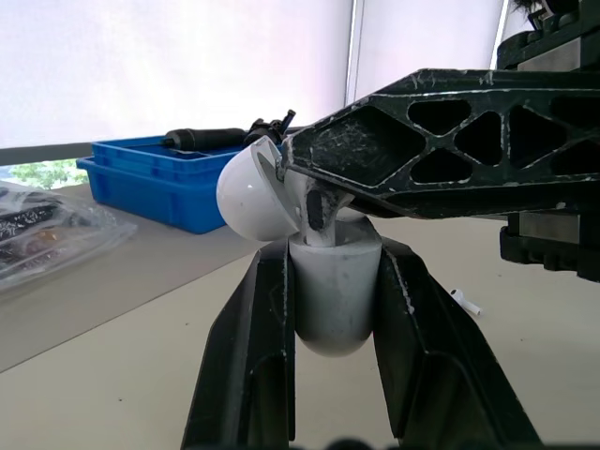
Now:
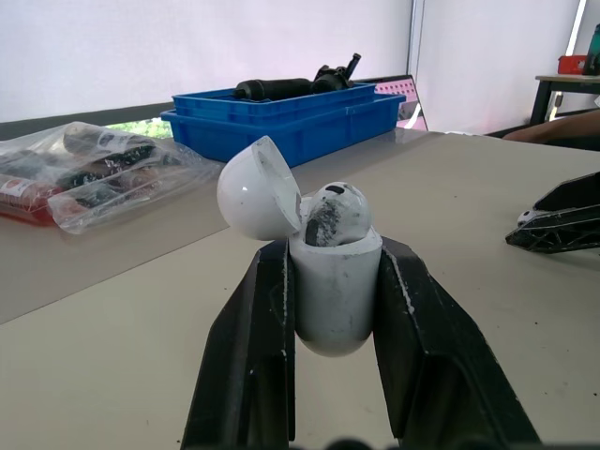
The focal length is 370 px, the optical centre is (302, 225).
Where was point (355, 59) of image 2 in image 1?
[290, 115]
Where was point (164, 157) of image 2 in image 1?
[69, 220]
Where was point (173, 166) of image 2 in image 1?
[80, 229]
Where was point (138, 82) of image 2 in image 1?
[56, 122]
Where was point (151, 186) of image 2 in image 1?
[47, 255]
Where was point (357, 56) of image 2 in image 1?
[292, 113]
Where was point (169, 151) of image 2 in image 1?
[76, 211]
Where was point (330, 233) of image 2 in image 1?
moved
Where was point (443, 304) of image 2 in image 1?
on the gripper
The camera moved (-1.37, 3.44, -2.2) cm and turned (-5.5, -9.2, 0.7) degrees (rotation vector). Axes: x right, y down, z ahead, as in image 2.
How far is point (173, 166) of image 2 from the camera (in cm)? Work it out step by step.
Same point in image 1: (80, 229)
Lens distortion: small
Corrected for the turn = (80, 229) rotated by (5.5, 9.2, -0.7) degrees = (154, 197)
Shift in y = 197 - 166 = 31 px
Pixels from centre = 197 - 225 = -28 px
Depth = (focal length * move down - pixels from centre * move ahead) / shift = (370 * 3.44 - (-28) * (-2.2)) / 31 = (1272.8 - 61.6) / 31 = 1211.2 / 31 = 39.1 cm
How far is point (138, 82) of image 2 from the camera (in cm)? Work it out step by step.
Same point in image 1: (56, 122)
Lens distortion: small
Corrected for the turn = (56, 122) rotated by (5.5, 9.2, -0.7) degrees = (127, 96)
Shift in y = 96 - 82 = 14 px
Pixels from centre = 96 - 225 = -129 px
Depth = (focal length * move down - pixels from centre * move ahead) / shift = (370 * 3.44 - (-129) * (-2.2)) / 14 = (1272.8 - 283.8) / 14 = 989 / 14 = 70.6 cm
